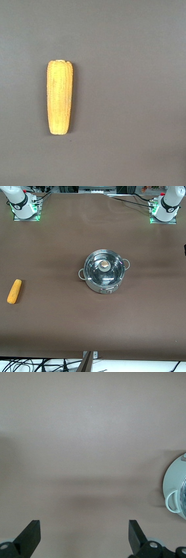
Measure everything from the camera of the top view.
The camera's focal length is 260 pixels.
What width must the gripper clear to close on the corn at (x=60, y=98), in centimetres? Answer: 4.9 cm
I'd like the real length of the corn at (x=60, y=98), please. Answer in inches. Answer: 6.0 in
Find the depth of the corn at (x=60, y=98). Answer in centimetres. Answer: 50.2 cm
